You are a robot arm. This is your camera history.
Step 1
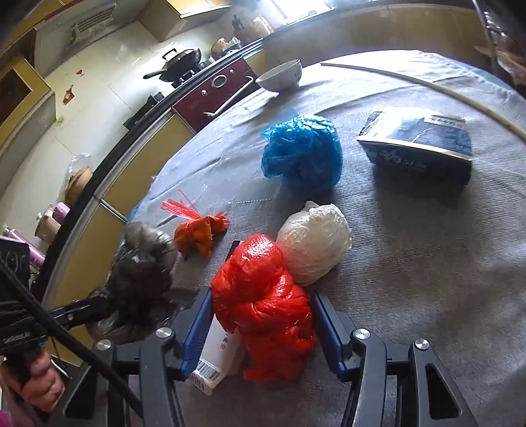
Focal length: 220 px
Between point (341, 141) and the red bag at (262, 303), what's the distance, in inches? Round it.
about 7 inches
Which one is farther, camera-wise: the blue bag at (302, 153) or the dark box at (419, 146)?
the blue bag
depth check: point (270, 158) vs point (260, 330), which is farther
point (270, 158)
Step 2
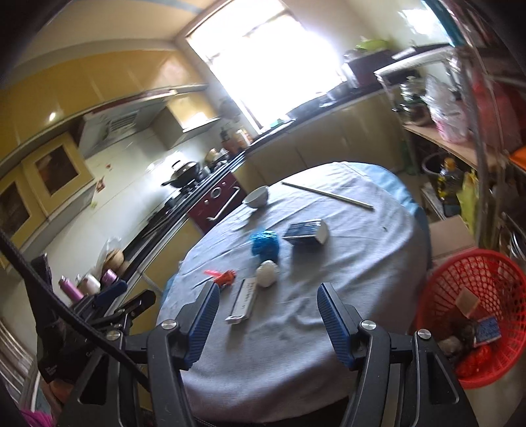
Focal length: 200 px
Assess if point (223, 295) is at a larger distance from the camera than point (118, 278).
nope
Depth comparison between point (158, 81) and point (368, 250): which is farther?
point (158, 81)
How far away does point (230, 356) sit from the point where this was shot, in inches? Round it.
about 12 inches
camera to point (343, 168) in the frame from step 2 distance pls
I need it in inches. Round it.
about 26 inches
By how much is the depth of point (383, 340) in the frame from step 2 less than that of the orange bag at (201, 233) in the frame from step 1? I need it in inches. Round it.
6 inches
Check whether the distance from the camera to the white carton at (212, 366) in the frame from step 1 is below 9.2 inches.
yep
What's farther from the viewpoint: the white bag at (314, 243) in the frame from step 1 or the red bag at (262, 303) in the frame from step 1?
the white bag
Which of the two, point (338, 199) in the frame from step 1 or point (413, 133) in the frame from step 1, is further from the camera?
point (338, 199) in the frame from step 1
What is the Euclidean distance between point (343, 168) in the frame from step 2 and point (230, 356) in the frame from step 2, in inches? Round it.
about 26 inches
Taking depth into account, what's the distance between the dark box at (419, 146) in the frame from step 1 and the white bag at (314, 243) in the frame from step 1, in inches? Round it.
about 4 inches
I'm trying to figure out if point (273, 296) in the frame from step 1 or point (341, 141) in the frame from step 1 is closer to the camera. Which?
point (273, 296) in the frame from step 1
